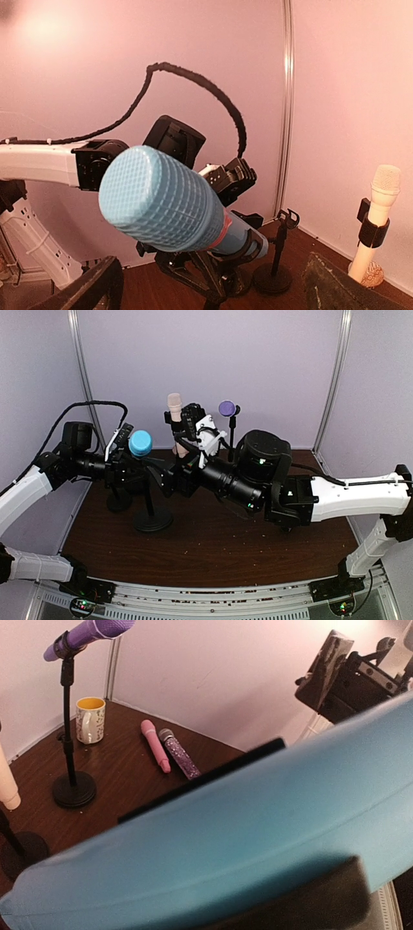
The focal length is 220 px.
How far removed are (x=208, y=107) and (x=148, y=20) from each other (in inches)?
12.17

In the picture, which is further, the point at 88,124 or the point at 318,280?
the point at 88,124

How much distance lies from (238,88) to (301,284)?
62.5 centimetres

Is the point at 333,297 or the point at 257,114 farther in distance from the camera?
the point at 257,114

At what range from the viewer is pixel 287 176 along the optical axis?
2.795 feet

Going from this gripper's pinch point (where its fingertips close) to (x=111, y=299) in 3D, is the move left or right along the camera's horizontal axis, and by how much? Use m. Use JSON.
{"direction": "left", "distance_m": 0.046}

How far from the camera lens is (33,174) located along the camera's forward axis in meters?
0.246

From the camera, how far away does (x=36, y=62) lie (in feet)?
1.274

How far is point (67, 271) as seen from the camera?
12.40 inches

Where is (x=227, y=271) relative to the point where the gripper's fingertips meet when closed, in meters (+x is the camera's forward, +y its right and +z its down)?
(0.097, 0.015, 0.058)

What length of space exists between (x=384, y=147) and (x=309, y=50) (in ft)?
1.366

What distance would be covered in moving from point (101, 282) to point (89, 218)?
580 mm

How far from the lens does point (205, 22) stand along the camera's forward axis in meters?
0.570

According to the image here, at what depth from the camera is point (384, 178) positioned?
23.7 cm

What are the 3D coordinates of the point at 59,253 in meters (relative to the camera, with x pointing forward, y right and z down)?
(0.321, -0.287, 0.191)

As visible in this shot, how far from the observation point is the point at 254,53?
26.61 inches

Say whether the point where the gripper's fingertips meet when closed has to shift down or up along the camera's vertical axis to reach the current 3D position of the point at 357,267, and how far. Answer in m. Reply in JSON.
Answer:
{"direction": "down", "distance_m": 0.134}

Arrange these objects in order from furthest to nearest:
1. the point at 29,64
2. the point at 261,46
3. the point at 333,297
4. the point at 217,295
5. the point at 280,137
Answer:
the point at 280,137, the point at 261,46, the point at 29,64, the point at 217,295, the point at 333,297

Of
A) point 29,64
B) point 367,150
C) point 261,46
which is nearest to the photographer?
point 29,64

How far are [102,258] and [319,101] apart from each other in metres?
0.887

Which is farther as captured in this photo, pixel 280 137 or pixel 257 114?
pixel 280 137

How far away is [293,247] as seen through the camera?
2.180ft

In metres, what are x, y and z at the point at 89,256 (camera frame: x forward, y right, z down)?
(0.566, -0.379, 0.324)

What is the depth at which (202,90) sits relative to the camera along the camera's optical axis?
2.041 feet

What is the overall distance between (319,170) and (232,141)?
0.329 m

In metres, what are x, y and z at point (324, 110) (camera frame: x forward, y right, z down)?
(0.660, 0.388, -0.144)

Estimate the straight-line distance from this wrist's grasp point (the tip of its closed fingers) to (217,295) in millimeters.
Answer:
114
